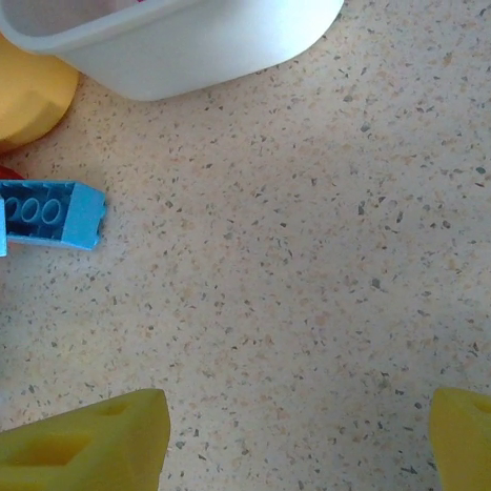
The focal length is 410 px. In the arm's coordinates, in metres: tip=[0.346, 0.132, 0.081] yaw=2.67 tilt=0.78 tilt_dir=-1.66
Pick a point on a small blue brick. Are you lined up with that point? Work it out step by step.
Small blue brick: pixel (48, 212)
Spot straight below the gripper: (362, 390)
Error right in the image ≈ -0.154 m
Error up in the image ≈ 0.086 m
Image right, in the arm's axes = (cos(yaw), sin(yaw)) = (cos(2.67), sin(2.67)) = (-0.891, 0.454)
Image up, in the arm's axes = (-sin(yaw), cos(yaw)) = (-0.454, -0.891)
Move = error right * image right + error up * image up = -0.154 * (-0.891, 0.454) + 0.086 * (-0.454, -0.891) = (0.098, -0.147) m
New position = tip + move = (0.346, 0.132) + (0.098, -0.147) = (0.444, -0.015) m
Length of the move = sqrt(0.098^2 + (-0.147)^2) = 0.177 m
Lined up (within 0.02 m)? 0.177 >= 0.02, so no
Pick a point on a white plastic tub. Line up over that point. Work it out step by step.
White plastic tub: pixel (150, 49)
Spot straight below the gripper: (362, 390)
Error right in the image ≈ -0.071 m
Error up in the image ≈ 0.137 m
Image right, in the arm's axes = (cos(yaw), sin(yaw)) = (cos(2.67), sin(2.67)) = (-0.891, 0.454)
Image up, in the arm's axes = (-sin(yaw), cos(yaw)) = (-0.454, -0.891)
Move = error right * image right + error up * image up = -0.071 * (-0.891, 0.454) + 0.137 * (-0.454, -0.891) = (0.001, -0.154) m
New position = tip + move = (0.346, 0.132) + (0.001, -0.154) = (0.347, -0.022) m
Length of the move = sqrt(0.001^2 + (-0.154)^2) = 0.154 m
Lined up already (within 0.02 m)? 0.154 >= 0.02, so no
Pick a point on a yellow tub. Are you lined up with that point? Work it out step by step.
Yellow tub: pixel (13, 94)
Spot straight below the gripper: (362, 390)
Error right in the image ≈ -0.167 m
Error up in the image ≈ 0.147 m
Image right, in the arm's axes = (cos(yaw), sin(yaw)) = (cos(2.67), sin(2.67)) = (-0.891, 0.454)
Image up, in the arm's axes = (-sin(yaw), cos(yaw)) = (-0.454, -0.891)
Move = error right * image right + error up * image up = -0.167 * (-0.891, 0.454) + 0.147 * (-0.454, -0.891) = (0.082, -0.207) m
New position = tip + move = (0.346, 0.132) + (0.082, -0.207) = (0.428, -0.075) m
Length of the move = sqrt(0.082^2 + (-0.207)^2) = 0.223 m
Lined up (within 0.02 m)? 0.223 >= 0.02, so no
